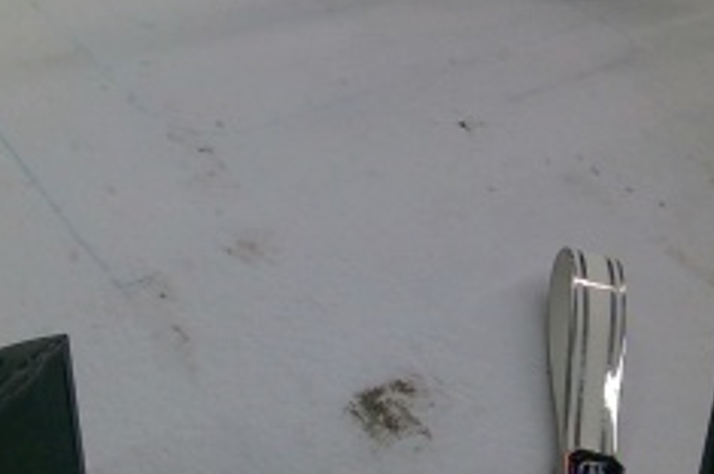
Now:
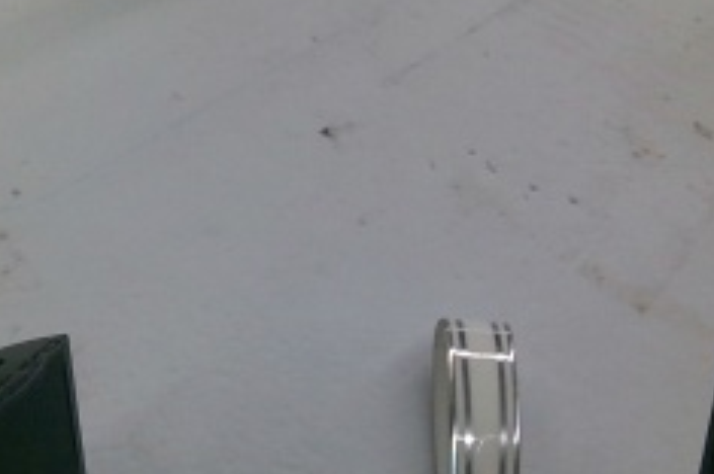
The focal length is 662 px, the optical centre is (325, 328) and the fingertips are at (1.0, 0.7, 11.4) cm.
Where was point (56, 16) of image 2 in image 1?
[248, 14]
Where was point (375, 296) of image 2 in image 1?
[502, 239]
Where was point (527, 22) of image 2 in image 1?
[627, 78]
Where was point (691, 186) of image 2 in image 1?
out of view
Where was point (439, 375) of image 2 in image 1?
[556, 297]
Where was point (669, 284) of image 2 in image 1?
out of view
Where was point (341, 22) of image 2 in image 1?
[475, 54]
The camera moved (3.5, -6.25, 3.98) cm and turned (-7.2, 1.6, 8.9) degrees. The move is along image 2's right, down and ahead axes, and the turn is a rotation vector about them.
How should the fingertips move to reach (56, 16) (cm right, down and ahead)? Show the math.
Match in image 1: (248, 14)
Lens distortion: small
With the camera's turn undone = (248, 14) rotated by (7.2, -1.6, -8.9) degrees = (165, -78)
Disparity in x = 165 - 56 = 109 px
Pixels from centre = 165 - 325 = -160 px
Depth = (focal length * move right - pixels from centre * move ahead) / disparity = (662 * 3.5 - (-160) * 3.98) / 109 = (2317 - (-636.8)) / 109 = 2953.8 / 109 = 27.1 cm
Right of the camera ≈ -11.2 cm
Down from the camera ≈ -12.9 cm
Offset = (right, down, depth) - fingertips = (-11.2, -12.9, 27.1) - (1.0, 0.7, 11.4) = (-12.2, -13.6, 15.7) cm
If I closed now, would that point be between the fingertips? no
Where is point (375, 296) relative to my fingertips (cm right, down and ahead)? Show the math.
Match in image 1: (502, 239)
Lens distortion: small
With the camera's turn undone = (502, 239) rotated by (7.2, -1.6, -8.9) degrees = (464, 128)
Disparity in y = 128 - 296 = -168 px
Pixels from centre = 128 - 328 = -200 px
Depth = (focal length * move down - pixels from centre * move ahead) / disparity = (662 * (-6.25) - (-200) * 3.98) / (-168) = (-4137.5 - (-796)) / (-168) = -3341.5 / (-168) = 19.9 cm
Right of the camera = (x - centre x) * depth / focal length = (375 - 325) * 19.9 / 662 = 1.5 cm
Down from the camera = (y - centre y) * depth / focal length = (296 - 328) * 19.9 / 662 = -1.0 cm
Offset = (right, down, depth) - fingertips = (1.5, -1.0, 19.9) - (1.0, 0.7, 11.4) = (0.5, -1.7, 8.5) cm
If I closed now, would that point be between the fingertips? no
